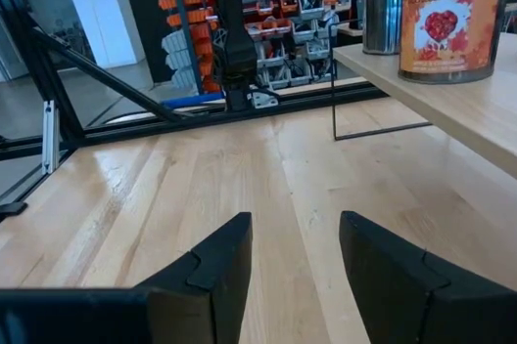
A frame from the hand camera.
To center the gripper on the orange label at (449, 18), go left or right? To bring the tool in line with the orange label at (449, 18), nudge it right.
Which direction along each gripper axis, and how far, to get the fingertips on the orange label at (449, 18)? In the gripper's own frame, the offset from the fingertips to the orange label at (449, 18) is 5.0 in to the right, 3.2 in up and 6.5 in forward.
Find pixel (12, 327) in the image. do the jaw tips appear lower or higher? In the image, the jaw tips appear higher than pixel (12, 327).
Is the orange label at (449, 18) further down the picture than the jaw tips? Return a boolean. False.
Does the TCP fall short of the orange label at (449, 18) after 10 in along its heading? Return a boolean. false
